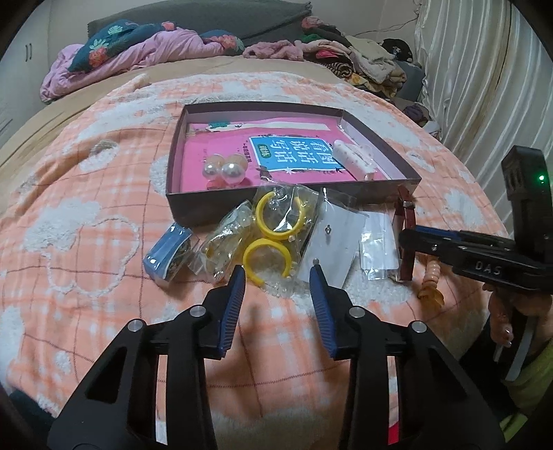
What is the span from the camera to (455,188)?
1.060 ft

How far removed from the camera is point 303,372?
0.123 metres

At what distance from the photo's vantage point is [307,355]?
5.15 inches

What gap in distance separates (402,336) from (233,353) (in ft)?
0.360

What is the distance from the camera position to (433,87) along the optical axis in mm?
1189

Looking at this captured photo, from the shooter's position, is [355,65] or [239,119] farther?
[355,65]

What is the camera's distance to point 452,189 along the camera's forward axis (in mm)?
320

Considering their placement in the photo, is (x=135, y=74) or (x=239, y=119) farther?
(x=135, y=74)

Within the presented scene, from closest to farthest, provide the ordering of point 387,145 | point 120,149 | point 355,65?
point 120,149, point 387,145, point 355,65

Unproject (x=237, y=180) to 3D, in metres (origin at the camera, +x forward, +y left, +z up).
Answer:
(0.198, 0.037, 0.039)

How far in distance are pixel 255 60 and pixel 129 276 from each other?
4.329 feet

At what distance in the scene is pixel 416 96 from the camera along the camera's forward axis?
1.377 metres

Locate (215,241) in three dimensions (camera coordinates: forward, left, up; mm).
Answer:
(153, 45, -15)

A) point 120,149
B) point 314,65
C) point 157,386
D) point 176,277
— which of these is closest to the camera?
point 157,386

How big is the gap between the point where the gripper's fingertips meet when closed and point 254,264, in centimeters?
3.5

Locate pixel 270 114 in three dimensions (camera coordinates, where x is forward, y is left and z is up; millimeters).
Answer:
(344, 10, 188)

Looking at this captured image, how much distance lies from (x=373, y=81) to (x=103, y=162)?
6.155ft

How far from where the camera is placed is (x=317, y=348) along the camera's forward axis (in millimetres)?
135

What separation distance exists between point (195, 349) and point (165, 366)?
91 millimetres

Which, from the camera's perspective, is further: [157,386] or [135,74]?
[135,74]

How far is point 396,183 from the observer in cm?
22.1

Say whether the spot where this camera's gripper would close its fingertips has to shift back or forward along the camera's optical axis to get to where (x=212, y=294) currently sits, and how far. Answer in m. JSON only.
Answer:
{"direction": "back", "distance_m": 0.038}

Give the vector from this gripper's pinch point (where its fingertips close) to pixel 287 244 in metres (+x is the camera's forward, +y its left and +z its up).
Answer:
(0.026, -0.009, 0.017)

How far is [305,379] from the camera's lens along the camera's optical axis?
0.120 meters

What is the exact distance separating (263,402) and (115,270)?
155 mm

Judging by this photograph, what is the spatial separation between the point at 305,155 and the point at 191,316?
9.96 inches

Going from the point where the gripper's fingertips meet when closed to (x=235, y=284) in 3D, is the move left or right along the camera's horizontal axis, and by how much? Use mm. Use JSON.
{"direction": "left", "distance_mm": 20}
